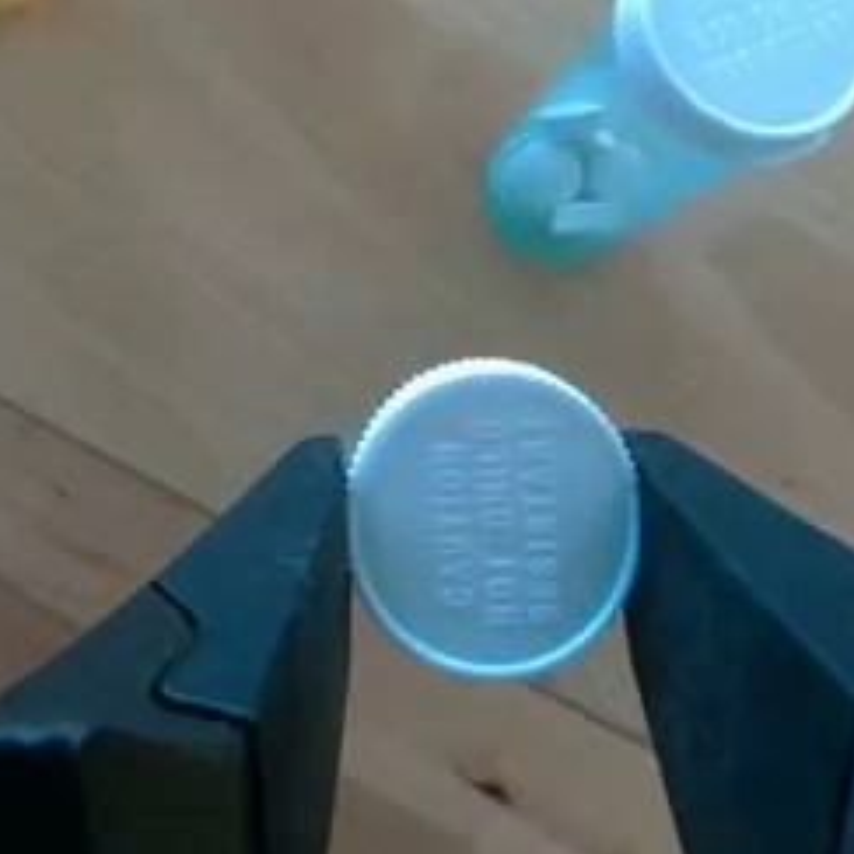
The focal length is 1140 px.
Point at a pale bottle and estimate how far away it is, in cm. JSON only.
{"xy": [491, 519], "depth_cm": 9.7}
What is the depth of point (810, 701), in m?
0.065
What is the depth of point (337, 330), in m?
0.161
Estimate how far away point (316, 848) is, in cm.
8.4
